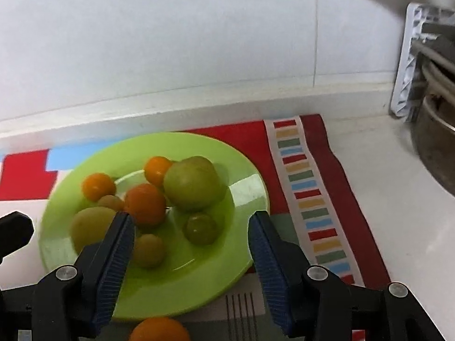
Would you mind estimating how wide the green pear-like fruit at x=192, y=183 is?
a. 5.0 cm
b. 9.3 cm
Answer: a.
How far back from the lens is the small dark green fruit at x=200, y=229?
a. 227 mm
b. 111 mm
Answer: a.
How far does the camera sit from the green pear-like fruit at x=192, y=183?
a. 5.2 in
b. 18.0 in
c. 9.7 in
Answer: c.
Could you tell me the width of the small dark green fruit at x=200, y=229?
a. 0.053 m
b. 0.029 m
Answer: b.
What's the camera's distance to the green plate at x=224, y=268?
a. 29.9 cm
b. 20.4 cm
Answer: b.
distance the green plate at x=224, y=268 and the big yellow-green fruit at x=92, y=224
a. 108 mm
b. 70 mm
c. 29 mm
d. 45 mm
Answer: a.
